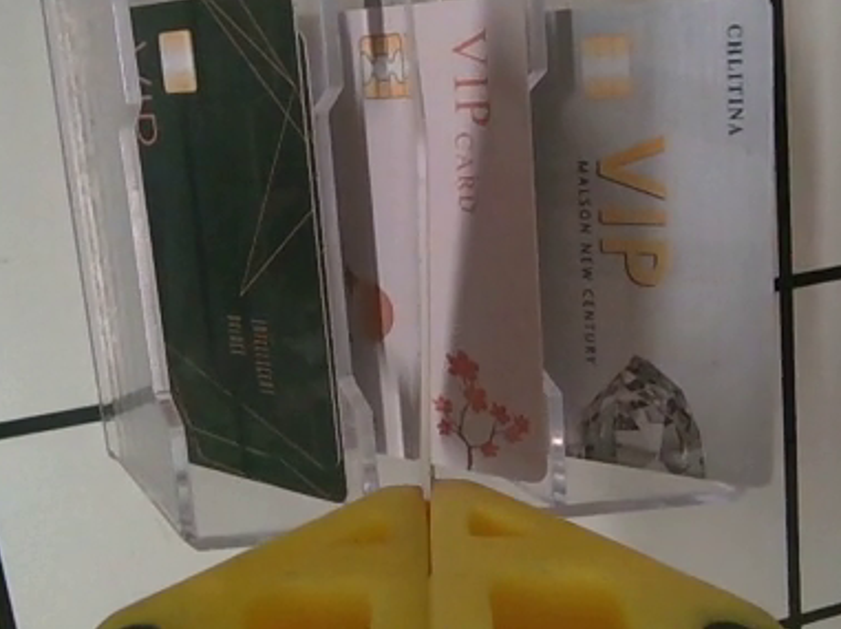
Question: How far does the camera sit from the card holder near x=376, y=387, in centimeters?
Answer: Roughly 16 centimeters.

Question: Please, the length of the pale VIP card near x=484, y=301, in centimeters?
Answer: Approximately 8 centimeters.

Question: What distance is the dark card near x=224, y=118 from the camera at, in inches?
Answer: Looks like 6 inches.

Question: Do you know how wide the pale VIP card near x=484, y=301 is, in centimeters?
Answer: Maybe 2 centimeters.

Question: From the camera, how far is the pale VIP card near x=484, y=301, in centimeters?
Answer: Depth: 15 centimeters.

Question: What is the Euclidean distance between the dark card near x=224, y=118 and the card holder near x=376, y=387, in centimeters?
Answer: Roughly 6 centimeters.

